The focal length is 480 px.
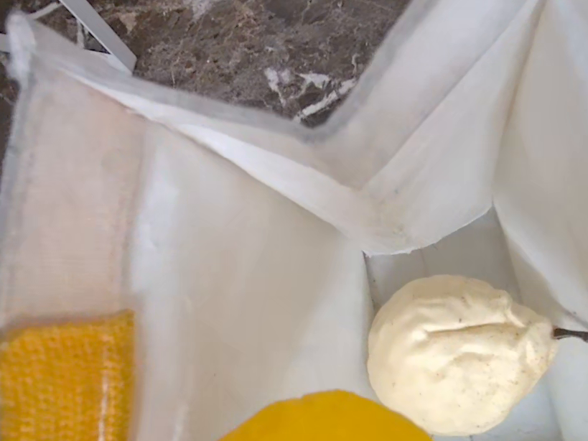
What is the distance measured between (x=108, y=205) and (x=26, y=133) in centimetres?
2.4

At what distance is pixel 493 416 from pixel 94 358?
0.17 m

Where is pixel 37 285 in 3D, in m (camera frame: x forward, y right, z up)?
(0.110, -0.057, -0.014)

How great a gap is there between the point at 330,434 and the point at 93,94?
8.4 cm

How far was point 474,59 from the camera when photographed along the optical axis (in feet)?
0.39

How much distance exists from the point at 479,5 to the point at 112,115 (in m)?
0.08

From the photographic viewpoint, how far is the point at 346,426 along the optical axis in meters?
0.09

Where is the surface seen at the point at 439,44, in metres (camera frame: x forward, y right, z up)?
(0.101, 0.030, 0.033)

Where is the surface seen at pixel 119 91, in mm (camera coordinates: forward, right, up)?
(111, -38, 26)

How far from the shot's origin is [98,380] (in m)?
0.12

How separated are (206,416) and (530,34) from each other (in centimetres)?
13.6

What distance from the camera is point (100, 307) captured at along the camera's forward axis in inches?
4.66

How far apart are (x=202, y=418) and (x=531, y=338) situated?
0.14 m

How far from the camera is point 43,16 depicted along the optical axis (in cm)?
37.4

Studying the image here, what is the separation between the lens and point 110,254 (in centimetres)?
12.1

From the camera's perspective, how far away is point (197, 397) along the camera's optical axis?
140mm

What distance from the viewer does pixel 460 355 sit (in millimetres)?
202

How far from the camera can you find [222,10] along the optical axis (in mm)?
344
